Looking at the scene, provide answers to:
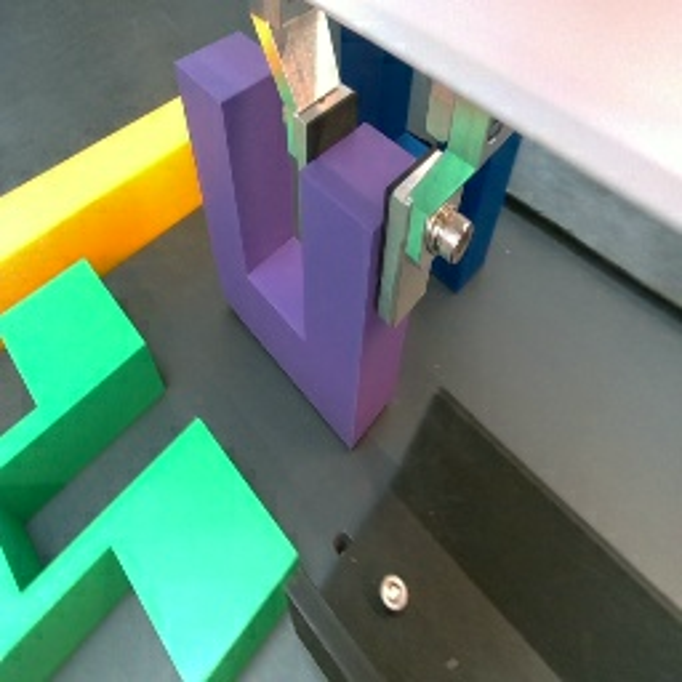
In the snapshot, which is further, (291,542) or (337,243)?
(291,542)

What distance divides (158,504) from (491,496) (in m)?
0.125

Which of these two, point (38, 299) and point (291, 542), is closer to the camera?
point (291, 542)

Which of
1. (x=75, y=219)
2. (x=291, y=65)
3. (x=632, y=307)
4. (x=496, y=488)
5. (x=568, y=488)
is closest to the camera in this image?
(x=291, y=65)

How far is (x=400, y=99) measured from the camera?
0.240m

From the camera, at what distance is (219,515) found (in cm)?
15.1

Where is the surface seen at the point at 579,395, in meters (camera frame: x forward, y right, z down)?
(0.213, 0.127, 0.020)

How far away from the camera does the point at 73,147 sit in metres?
0.289

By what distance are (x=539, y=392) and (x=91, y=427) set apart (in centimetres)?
21.6

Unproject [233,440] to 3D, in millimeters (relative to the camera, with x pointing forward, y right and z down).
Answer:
(198, -47, 35)

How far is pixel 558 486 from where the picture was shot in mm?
190

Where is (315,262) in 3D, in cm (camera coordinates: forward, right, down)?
(15.9, -0.7, -2.3)

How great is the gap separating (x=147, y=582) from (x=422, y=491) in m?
0.106

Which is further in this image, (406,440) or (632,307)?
(632,307)

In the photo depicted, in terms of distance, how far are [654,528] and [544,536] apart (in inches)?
2.85

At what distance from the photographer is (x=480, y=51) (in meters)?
0.068

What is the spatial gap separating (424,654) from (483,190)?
0.155 m

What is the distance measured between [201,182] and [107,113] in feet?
0.486

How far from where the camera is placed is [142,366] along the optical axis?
19.2 centimetres

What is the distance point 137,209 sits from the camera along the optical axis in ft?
0.803

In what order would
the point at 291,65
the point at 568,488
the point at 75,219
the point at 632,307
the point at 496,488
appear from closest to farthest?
the point at 291,65 < the point at 496,488 < the point at 568,488 < the point at 75,219 < the point at 632,307

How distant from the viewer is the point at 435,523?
17.1cm

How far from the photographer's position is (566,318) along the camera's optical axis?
0.237m
